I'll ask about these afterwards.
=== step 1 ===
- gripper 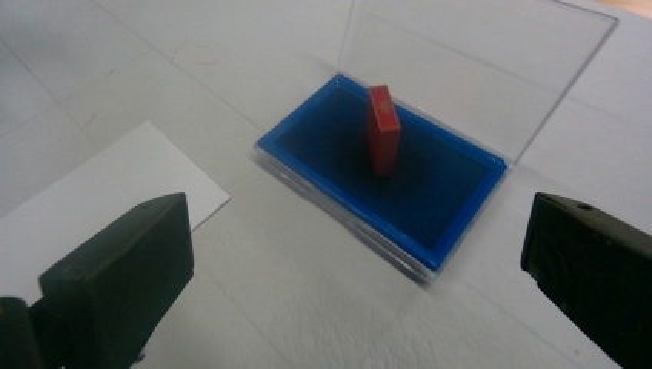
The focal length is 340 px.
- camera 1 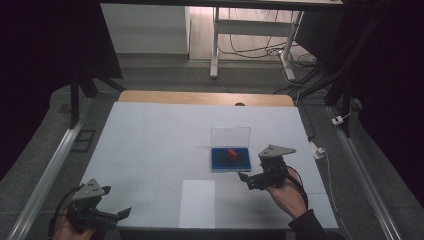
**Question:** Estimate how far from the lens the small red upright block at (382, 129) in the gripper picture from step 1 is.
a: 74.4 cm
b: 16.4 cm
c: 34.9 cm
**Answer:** b

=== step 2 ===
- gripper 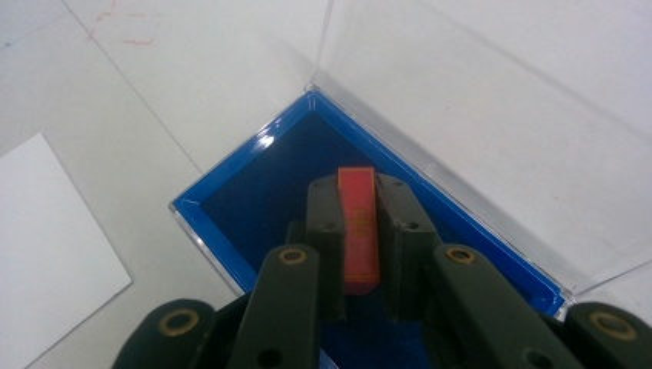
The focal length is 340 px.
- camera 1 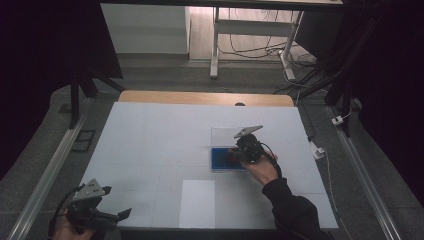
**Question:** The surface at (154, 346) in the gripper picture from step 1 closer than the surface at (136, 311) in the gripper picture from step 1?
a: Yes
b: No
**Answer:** b

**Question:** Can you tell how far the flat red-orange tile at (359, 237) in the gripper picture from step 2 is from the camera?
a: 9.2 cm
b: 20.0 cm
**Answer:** a

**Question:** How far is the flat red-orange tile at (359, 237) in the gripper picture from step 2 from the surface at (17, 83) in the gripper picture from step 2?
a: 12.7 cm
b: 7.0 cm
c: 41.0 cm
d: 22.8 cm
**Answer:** d

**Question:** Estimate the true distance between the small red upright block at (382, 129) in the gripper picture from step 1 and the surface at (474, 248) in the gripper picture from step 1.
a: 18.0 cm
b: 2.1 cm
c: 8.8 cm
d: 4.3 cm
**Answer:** c

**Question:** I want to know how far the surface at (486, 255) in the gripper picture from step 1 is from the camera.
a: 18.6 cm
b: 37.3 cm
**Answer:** a

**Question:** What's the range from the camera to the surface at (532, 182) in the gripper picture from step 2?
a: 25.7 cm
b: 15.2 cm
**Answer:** b

